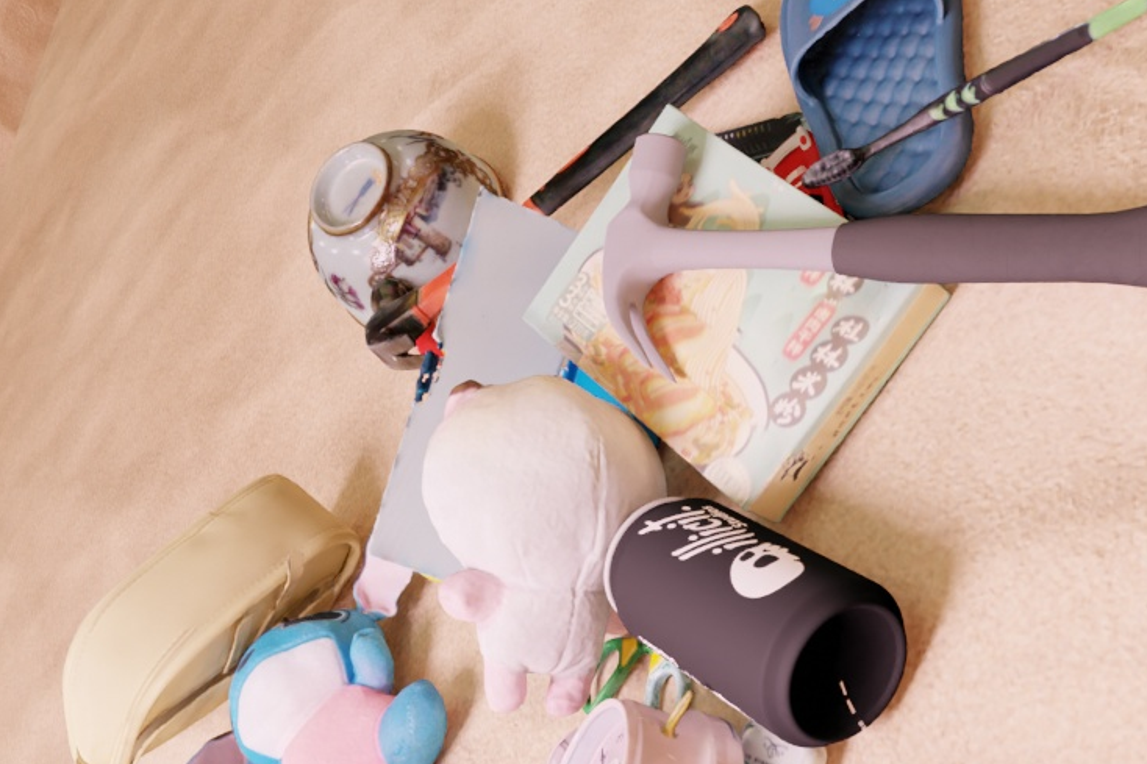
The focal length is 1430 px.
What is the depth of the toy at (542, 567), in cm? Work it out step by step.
Edges: (553, 377), (553, 716)
Physical size parallel to the image plane ~ 17.8 cm
Size in the image = 716 - 377 = 339 px
Depth = focal length * physical size / size in the image = 1430 * 17.8 / 339 = 75.1 cm
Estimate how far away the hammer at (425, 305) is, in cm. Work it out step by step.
Edges: (378, 357), (764, 31)
Physical size parallel to the image plane ~ 33.0 cm
Size in the image = sqrt((764 - 378)**2 + (357 - 31)**2) = 505 px
Depth = focal length * physical size / size in the image = 1430 * 33.0 / 505 = 93.4 cm
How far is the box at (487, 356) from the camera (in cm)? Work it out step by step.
Edges: (539, 218), (427, 575)
Physical size parallel to the image plane ~ 22.1 cm
Size in the image = sqrt((539 - 427)**2 + (575 - 218)**2) = 374 px
Depth = focal length * physical size / size in the image = 1430 * 22.1 / 374 = 84.5 cm
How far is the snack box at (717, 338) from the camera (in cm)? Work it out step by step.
Edges: (585, 220), (862, 416)
Physical size parallel to the image plane ~ 17.8 cm
Size in the image = sqrt((862 - 585)**2 + (416 - 220)**2) = 339 px
Depth = focal length * physical size / size in the image = 1430 * 17.8 / 339 = 75.1 cm
